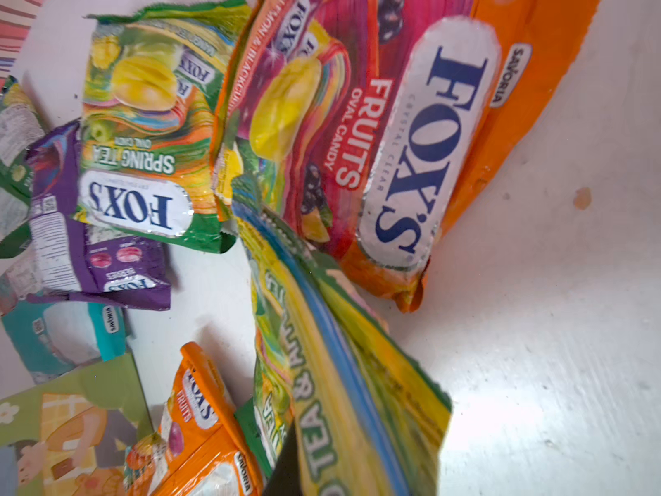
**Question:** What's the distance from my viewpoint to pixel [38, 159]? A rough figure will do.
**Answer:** 24 cm

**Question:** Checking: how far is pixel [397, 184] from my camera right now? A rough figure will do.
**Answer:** 12 cm

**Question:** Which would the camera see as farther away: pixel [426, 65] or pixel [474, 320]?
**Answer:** pixel [474, 320]

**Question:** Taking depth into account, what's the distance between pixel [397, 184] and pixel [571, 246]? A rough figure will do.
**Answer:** 8 cm

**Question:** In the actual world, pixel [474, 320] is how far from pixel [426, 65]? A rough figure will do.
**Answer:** 11 cm

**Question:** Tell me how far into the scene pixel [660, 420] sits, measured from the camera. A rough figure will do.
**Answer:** 11 cm

